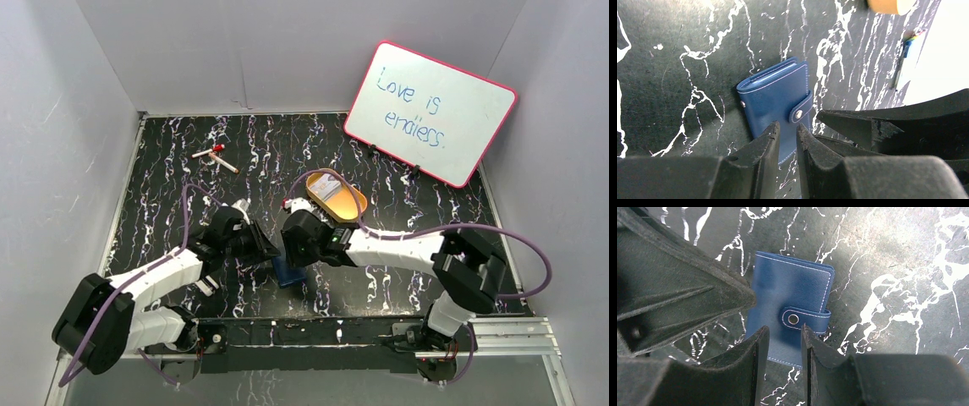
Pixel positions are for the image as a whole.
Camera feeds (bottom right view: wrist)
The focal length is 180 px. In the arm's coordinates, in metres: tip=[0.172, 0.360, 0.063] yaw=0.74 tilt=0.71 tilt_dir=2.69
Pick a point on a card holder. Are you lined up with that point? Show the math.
Card holder: pixel (791, 289)
Where the gripper would land if lowered vertically: (791, 322)
Error right in the picture ≈ 0.001 m
Error up in the picture ≈ 0.030 m
Picture right, in the arm's axes = (cos(yaw), sin(yaw)) = (cos(0.74), sin(0.74)) = (0.738, 0.674)
Picture up, in the arm's axes = (-sin(yaw), cos(yaw)) = (-0.674, 0.738)
Move = error right × picture right + error up × picture up = 0.001 × (0.738, 0.674) + 0.030 × (-0.674, 0.738) = (-0.019, 0.023) m
Goal = tip + move = (0.172, 0.360) + (-0.019, 0.023) = (0.153, 0.383) m
Distance to move = √((-0.019)² + 0.023²) = 0.030 m
Lined up (within 0.02 m)? 0.030 ≥ 0.02, so no
